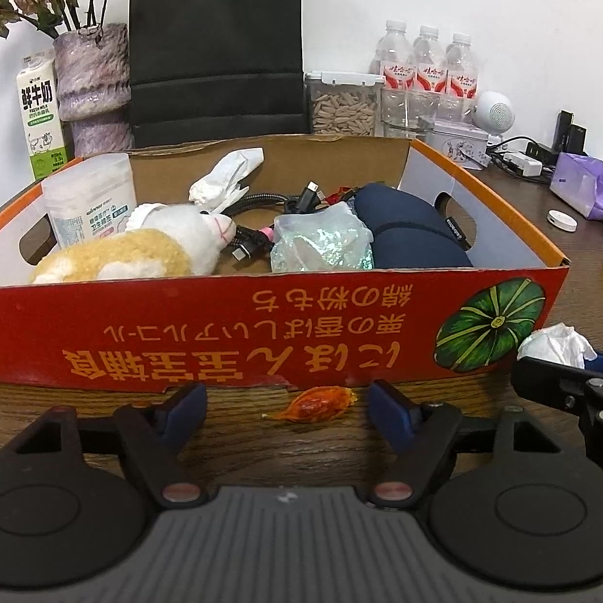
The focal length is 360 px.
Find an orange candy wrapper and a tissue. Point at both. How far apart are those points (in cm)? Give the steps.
Orange candy wrapper: at (319, 402), depth: about 15.2 cm
Tissue: at (556, 344), depth: about 13.0 cm
Gap in the image plane: about 11.1 cm
Depth gap = 15.2 - 13.0 = 2.2 cm
Straight-line distance = sqrt(gap in the image plane^2 + depth gap^2) = sqrt(11.1^2 + 2.2^2) = 11.3 cm
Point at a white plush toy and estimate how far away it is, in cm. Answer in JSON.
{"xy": [166, 240], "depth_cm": 17.7}
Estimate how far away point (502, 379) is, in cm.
16.9
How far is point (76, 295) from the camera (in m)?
0.121
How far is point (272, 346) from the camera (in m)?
0.144
